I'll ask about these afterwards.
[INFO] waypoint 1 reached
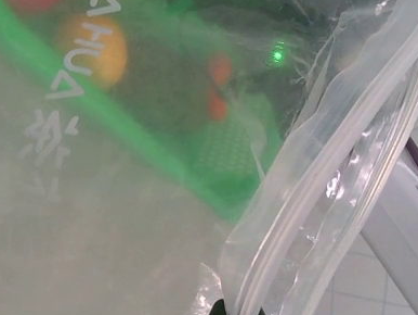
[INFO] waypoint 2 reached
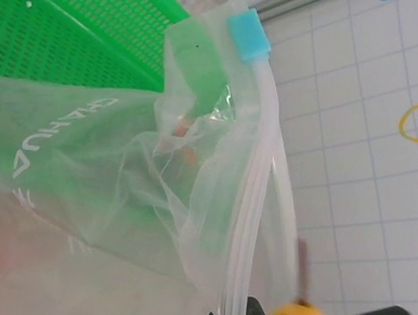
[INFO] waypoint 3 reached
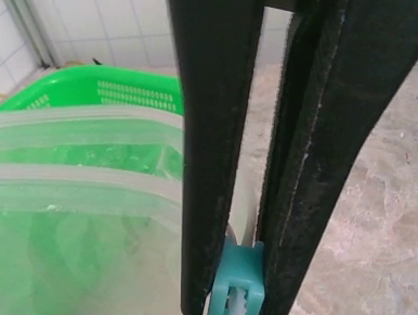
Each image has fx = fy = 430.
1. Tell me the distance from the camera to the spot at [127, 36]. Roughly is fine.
Its depth is about 33 inches.
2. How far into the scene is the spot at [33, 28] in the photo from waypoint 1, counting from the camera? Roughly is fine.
13 inches or so.
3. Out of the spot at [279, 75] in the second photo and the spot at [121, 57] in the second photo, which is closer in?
I'd say the spot at [121, 57] in the second photo.
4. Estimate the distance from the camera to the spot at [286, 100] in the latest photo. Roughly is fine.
Looks like 3 inches.
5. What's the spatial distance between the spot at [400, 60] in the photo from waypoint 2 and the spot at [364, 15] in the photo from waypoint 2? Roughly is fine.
Roughly 4 inches.
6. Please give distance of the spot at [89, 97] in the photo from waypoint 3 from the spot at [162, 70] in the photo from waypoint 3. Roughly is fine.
That's roughly 8 inches.
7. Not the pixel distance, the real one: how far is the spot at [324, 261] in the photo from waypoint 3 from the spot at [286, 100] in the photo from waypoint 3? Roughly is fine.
Looks like 14 inches.
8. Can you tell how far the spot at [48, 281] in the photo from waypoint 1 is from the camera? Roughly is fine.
The spot at [48, 281] in the photo from waypoint 1 sits about 14 inches away.
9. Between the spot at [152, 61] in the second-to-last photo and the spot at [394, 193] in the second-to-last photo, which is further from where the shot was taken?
I think the spot at [394, 193] in the second-to-last photo.
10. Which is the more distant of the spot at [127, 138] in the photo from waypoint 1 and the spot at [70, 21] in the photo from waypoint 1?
The spot at [127, 138] in the photo from waypoint 1 is farther.
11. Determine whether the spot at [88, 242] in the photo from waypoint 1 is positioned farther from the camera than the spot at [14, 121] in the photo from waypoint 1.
yes
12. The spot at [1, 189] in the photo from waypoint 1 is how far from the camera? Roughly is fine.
12 inches.
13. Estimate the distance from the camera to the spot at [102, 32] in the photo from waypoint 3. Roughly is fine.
Roughly 34 inches from the viewpoint.
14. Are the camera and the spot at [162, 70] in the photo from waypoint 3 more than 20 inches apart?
yes
